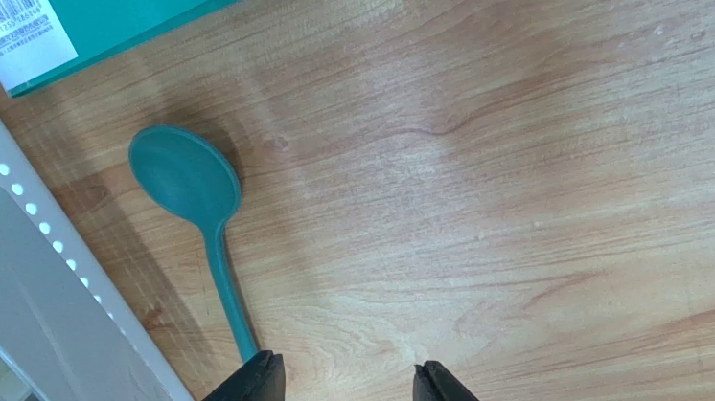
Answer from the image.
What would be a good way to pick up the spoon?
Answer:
Grip it across its handle.
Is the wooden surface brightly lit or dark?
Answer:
The wooden surface is brightly lit, with a soft sheen in places.
How much do the fingers need to go left or right to get in line with the teal spoon near (202, 210)? Report lengths in inches. Reply in plain English.
Answer:
With respect to the gripper tips, the lateral displacement of the teal spoon near (202, 210) is 2.2 in to the left.
Tell me the along-axis distance from the gripper's tips to the teal spoon near (202, 210). Report lengths in inches. Reply in plain English.
Answer:
Moving straight along its axis, the tool tip reaches the level of the teal spoon near (202, 210) after 3.6 in.
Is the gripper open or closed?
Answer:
It is open.
